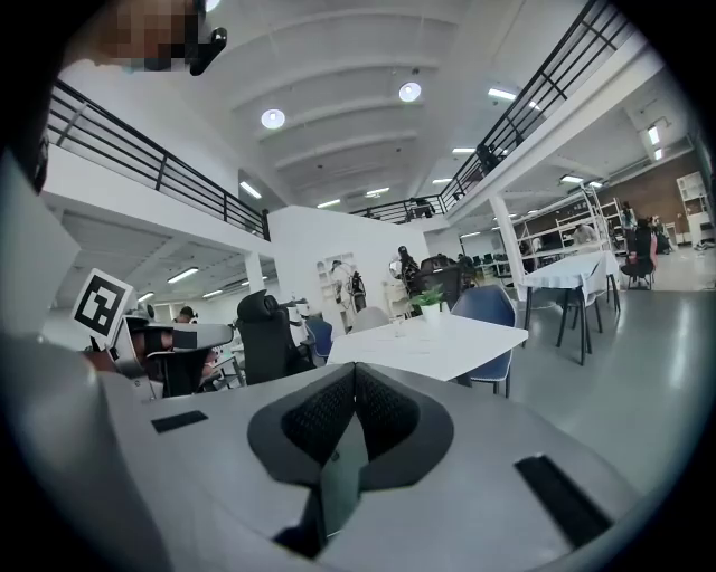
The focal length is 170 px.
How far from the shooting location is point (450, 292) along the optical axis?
1703mm

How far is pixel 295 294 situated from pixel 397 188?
729.1cm

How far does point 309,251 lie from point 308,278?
2.182 ft

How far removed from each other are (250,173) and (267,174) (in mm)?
900

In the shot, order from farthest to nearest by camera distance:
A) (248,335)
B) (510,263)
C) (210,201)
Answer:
(510,263) → (210,201) → (248,335)

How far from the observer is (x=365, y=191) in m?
7.823

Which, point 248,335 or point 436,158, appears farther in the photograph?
point 436,158

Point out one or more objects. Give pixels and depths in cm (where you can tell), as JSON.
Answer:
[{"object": "cup", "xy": [397, 325]}, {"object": "plant", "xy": [427, 301], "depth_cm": 84.3}]

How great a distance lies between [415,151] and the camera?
5537 mm

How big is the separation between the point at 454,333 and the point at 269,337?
0.893 meters

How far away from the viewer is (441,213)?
5450mm

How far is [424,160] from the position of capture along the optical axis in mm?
5388

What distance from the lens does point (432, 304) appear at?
838mm

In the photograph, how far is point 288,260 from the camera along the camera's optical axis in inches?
159.58

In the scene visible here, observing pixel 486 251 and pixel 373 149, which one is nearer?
pixel 373 149

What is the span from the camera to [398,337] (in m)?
0.766

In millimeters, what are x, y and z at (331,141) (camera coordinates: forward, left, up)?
(4686, 917, 4814)

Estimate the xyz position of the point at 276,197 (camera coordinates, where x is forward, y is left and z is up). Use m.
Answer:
(5.394, 2.970, 3.133)
